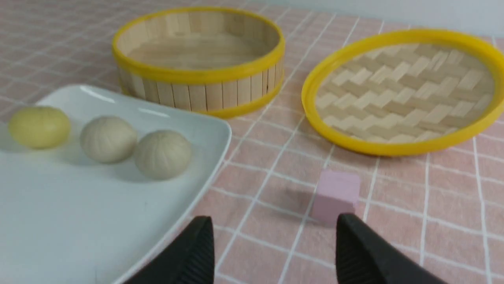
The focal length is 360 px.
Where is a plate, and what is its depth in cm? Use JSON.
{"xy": [91, 218], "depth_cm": 30.6}
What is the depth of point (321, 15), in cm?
73.2
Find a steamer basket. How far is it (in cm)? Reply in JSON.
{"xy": [198, 54], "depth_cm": 51.8}
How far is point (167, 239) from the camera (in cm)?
29.3
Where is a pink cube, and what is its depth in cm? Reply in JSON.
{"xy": [336, 191], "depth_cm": 29.5}
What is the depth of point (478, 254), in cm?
29.0
